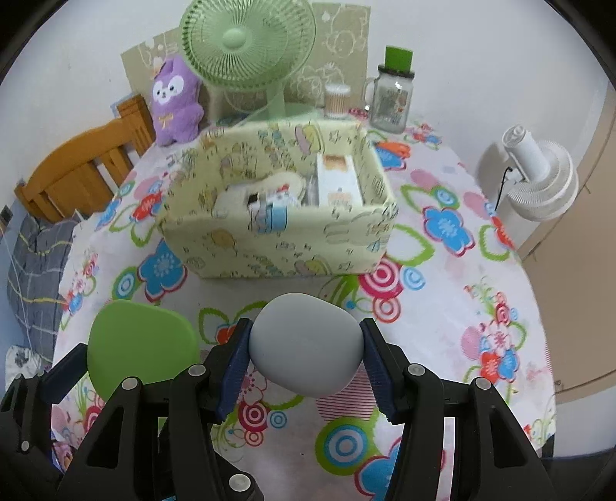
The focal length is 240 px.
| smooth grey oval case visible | Yes. |
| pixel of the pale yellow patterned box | [277, 247] |
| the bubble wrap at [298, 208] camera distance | Not in frame. |
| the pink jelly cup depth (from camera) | Not in the image. |
